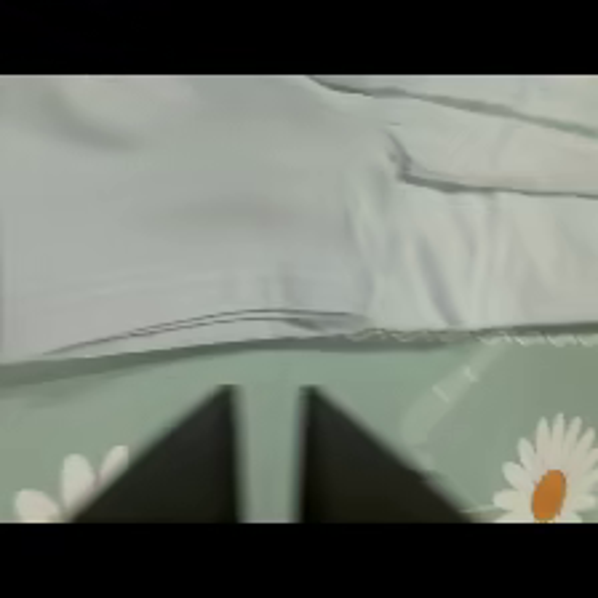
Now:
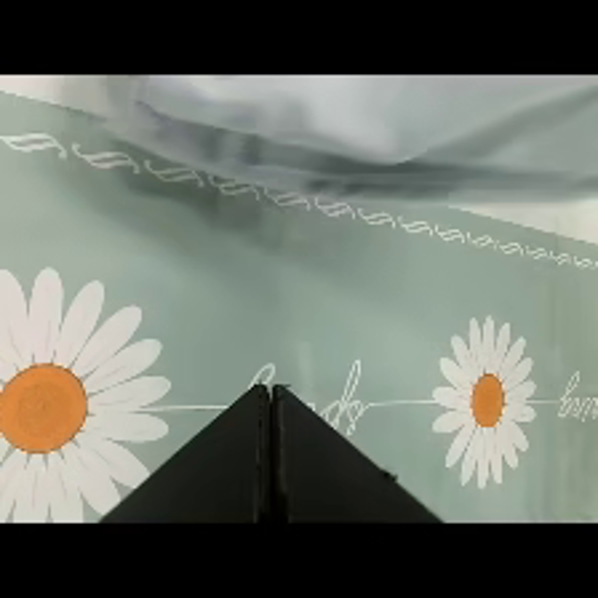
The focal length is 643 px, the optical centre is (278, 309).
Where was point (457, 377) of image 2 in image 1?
[520, 479]
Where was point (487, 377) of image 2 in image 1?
[551, 474]
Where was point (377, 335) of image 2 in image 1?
[442, 451]
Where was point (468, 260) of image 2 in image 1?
[544, 360]
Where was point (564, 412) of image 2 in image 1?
out of view
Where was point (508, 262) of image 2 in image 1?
[586, 355]
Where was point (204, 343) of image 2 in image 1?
[269, 487]
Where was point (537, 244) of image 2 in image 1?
out of view
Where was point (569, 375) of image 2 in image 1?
out of view
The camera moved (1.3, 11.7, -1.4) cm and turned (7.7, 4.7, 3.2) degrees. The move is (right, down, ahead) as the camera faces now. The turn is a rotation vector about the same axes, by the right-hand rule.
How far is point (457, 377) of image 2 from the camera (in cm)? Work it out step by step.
In image 1: (520, 479)
Lens distortion: small
Corrected for the turn = (520, 479) rotated by (-7.7, -4.7, -3.2) degrees = (482, 556)
Disparity in y = 556 − 377 = 179 px
Pixels from centre = 556 − 309 = 247 px
Depth = (focal length × move down − pixels from centre × move ahead) / disparity = (643 × 11.7 − 247 × (-1.4)) / 179 = (7523.1 − (-345.8)) / 179 = 7868.9 / 179 = 44.0 cm
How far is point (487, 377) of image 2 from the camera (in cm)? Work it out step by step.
In image 1: (551, 474)
Lens distortion: small
Corrected for the turn = (551, 474) rotated by (-7.7, -4.7, -3.2) degrees = (512, 548)
Disparity in y = 548 − 377 = 171 px
Pixels from centre = 548 − 309 = 239 px
Depth = (focal length × move down − pixels from centre × move ahead) / disparity = (643 × 11.7 − 239 × (-1.4)) / 171 = (7523.1 − (-334.6)) / 171 = 7857.7 / 171 = 46.0 cm
